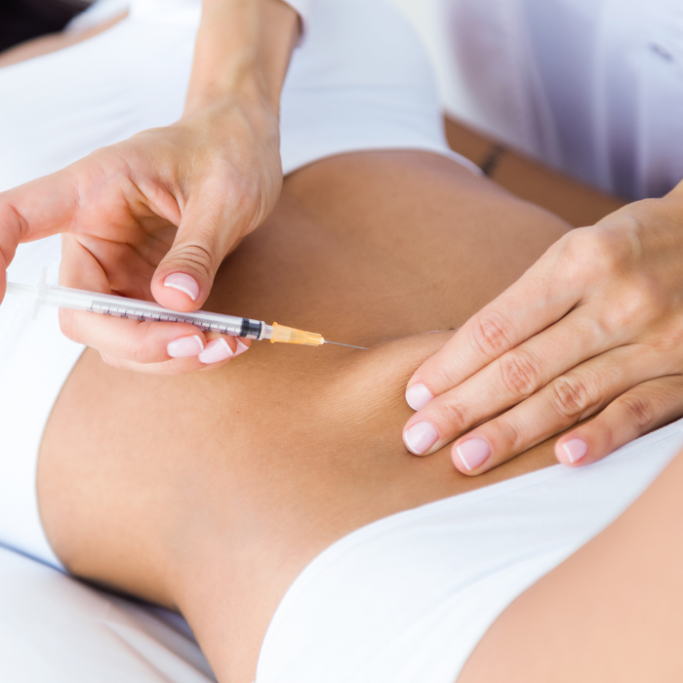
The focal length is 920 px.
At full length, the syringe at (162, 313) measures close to 118 millimetres.
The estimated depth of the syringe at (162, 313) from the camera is 314 millimetres.
